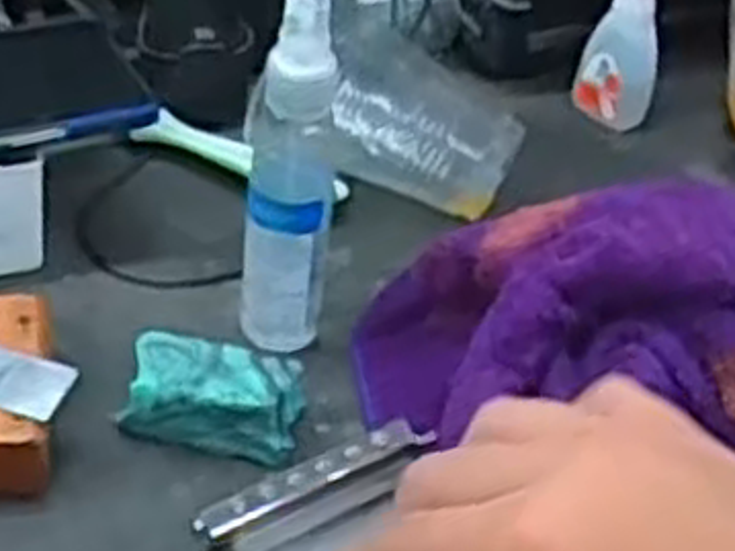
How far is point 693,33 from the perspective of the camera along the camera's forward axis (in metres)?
0.665

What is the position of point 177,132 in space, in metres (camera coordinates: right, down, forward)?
(-0.081, -0.061, 0.607)

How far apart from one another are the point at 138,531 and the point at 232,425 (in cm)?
4.7

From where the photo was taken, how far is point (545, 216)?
50.2cm

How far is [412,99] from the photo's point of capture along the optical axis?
60.4 centimetres

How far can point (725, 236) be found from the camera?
473 mm

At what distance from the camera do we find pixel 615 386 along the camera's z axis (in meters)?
0.423

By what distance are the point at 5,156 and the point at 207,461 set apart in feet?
0.444

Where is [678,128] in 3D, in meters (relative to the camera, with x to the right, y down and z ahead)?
(0.141, -0.067, 0.663)

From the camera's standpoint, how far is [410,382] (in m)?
0.507

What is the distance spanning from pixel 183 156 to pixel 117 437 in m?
0.163

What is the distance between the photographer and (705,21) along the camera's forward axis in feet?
2.169

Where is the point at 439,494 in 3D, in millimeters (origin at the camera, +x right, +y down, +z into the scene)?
(19, 58, 377)

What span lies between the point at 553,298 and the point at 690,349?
0.045 meters

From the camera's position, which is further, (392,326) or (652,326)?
(392,326)

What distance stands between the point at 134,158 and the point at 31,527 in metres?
0.202

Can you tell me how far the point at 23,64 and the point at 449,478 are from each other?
0.343m

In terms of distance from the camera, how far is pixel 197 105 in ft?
2.001

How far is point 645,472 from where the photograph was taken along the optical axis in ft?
1.164
